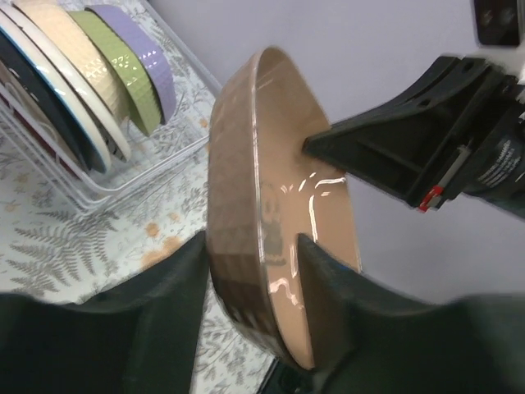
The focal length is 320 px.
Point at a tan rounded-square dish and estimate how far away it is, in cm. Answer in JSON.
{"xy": [272, 193], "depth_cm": 19.5}
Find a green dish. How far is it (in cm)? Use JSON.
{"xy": [146, 115], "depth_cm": 38.2}
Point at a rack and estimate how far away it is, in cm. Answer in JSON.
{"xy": [159, 156], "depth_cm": 54.5}
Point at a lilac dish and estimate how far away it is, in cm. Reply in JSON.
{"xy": [153, 61], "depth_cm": 36.0}
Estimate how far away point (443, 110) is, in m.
0.20
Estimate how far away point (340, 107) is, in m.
0.64
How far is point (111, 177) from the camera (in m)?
0.47
